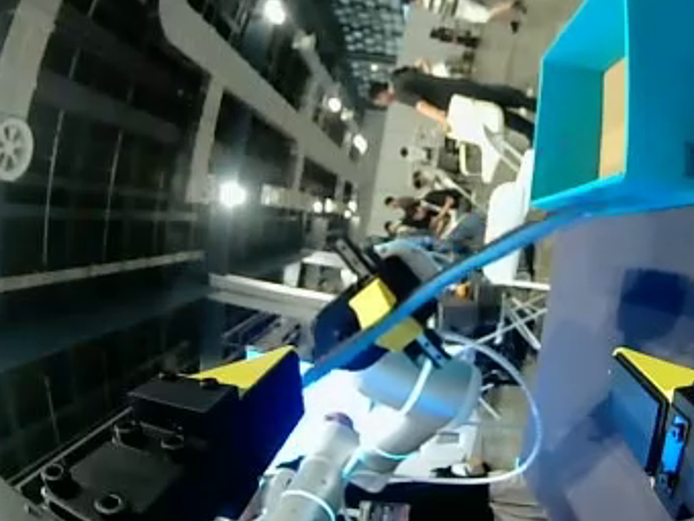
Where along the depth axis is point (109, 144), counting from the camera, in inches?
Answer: around 190.5in
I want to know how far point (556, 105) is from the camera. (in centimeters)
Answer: around 69.4cm
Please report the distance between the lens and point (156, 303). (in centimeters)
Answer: around 614.5cm
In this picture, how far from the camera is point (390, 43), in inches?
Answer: around 295.4in
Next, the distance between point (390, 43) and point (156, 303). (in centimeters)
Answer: around 622.5cm
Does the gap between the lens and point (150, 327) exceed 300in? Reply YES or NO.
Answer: NO
